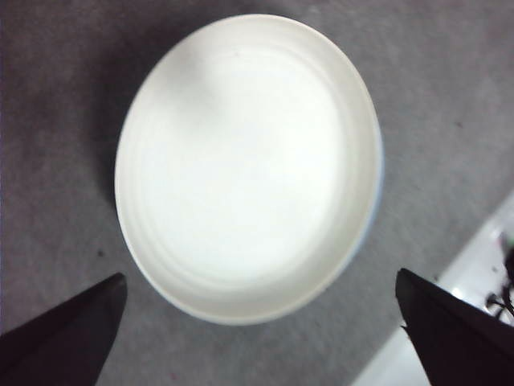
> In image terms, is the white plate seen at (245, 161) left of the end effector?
Yes.
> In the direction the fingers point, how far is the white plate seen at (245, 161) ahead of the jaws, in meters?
0.155 m.
